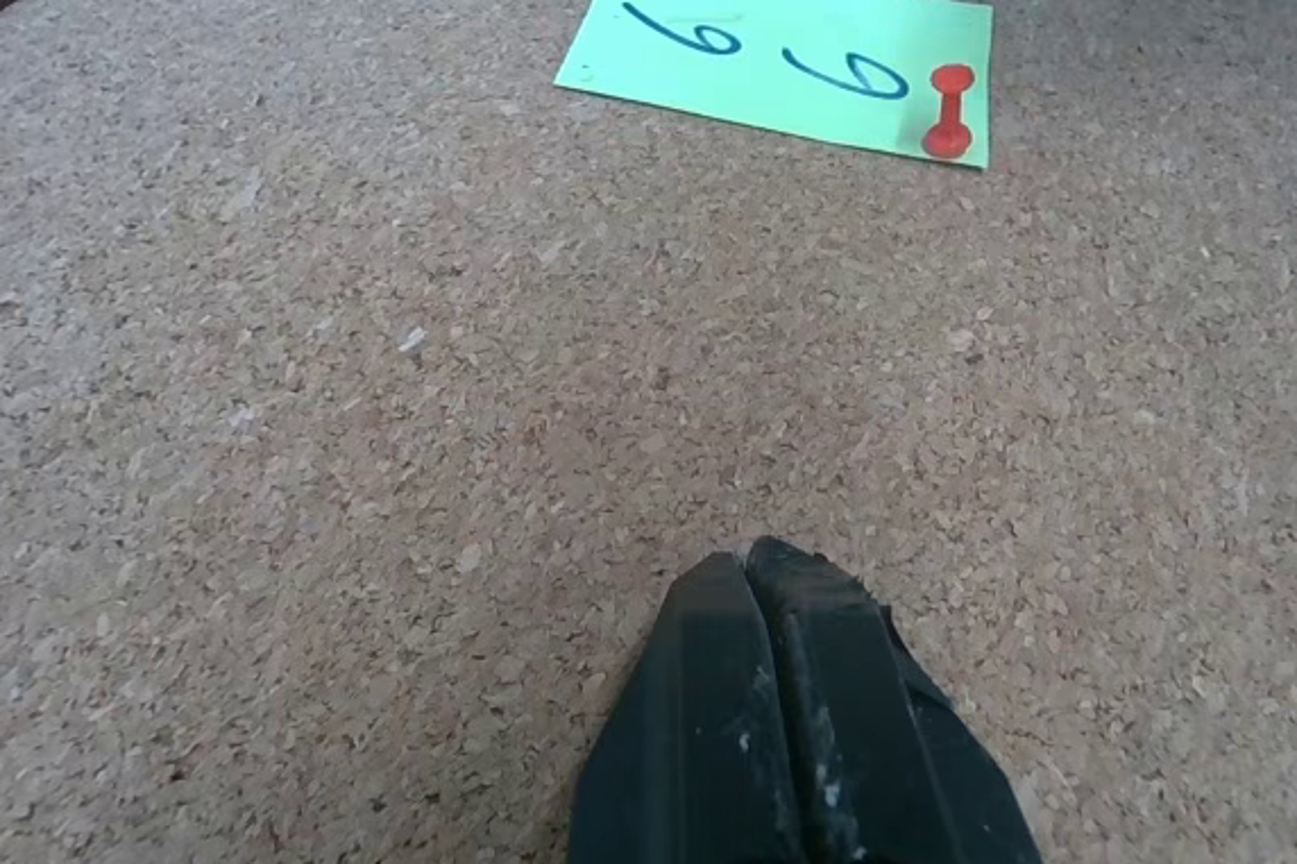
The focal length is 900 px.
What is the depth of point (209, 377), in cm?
11.9
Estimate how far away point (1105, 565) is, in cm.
11.1
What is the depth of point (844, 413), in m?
0.121
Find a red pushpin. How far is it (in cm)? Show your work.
Location: (948, 107)
Opposite edges: (947, 160), (950, 64)
Size in the image = √((950 - 947)² + (160 - 64)²) = 96 px
True size ≈ 1.5 cm
Depth = focal length · true size / size in the image = 900 · 1.5 / 96 = 14.1 cm
